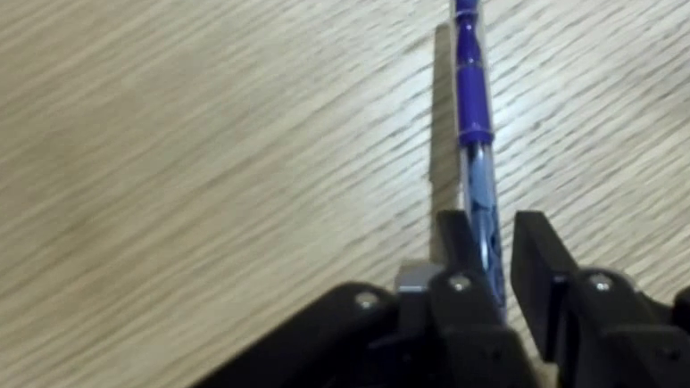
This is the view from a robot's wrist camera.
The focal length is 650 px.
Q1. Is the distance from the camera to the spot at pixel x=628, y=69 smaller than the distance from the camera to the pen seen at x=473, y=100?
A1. no

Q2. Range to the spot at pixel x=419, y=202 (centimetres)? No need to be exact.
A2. 20 centimetres.

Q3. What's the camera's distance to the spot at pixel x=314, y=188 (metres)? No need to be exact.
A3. I'd say 0.21 metres.

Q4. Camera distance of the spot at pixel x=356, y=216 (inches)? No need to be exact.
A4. 8 inches from the camera.

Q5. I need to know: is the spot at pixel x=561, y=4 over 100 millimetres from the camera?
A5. yes

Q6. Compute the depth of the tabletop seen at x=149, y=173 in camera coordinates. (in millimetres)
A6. Its depth is about 207 millimetres.

